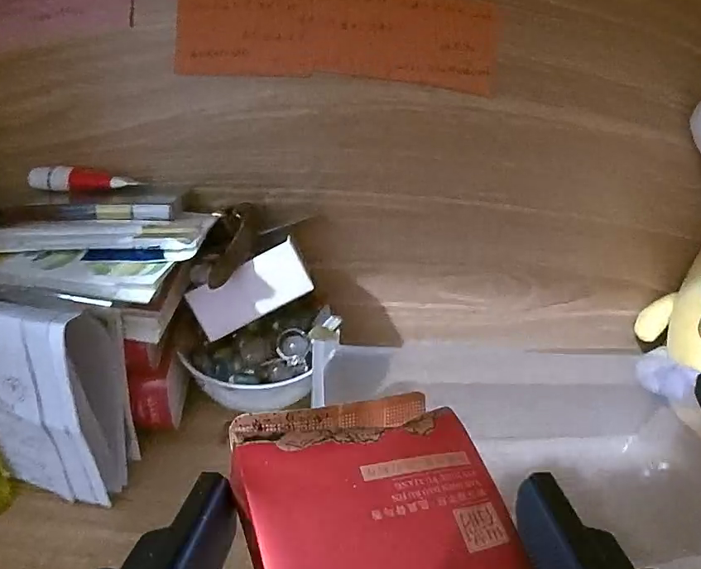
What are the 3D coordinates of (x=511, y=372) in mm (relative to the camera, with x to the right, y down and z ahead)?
(100, 54, 304)

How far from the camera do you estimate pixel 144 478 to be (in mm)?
281

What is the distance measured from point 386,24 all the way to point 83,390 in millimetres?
272

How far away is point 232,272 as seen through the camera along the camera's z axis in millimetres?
280

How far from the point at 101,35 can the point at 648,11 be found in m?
0.372

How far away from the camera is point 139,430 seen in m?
0.313

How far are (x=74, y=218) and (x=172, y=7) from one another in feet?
0.475

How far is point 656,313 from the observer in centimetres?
39.4

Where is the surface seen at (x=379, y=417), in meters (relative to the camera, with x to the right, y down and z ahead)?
(0.007, 0.033, 0.122)

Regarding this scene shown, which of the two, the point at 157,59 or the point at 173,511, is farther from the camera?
the point at 157,59

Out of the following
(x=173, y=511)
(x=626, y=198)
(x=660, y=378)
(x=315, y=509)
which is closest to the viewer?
(x=315, y=509)

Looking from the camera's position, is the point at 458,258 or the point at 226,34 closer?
the point at 226,34

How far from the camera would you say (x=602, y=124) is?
0.330 metres

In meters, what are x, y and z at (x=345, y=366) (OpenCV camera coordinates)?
(-0.003, 0.047, 0.290)

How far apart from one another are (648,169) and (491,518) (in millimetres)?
355

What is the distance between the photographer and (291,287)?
0.298 metres

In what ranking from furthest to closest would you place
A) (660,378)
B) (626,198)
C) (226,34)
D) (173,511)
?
(626,198)
(660,378)
(226,34)
(173,511)

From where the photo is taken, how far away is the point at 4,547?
0.219 metres

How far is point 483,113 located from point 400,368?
0.180 metres

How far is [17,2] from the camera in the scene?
25.2 centimetres

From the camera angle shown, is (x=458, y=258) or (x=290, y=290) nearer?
(x=290, y=290)

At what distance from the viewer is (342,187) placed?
0.347m

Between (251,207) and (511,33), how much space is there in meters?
0.205
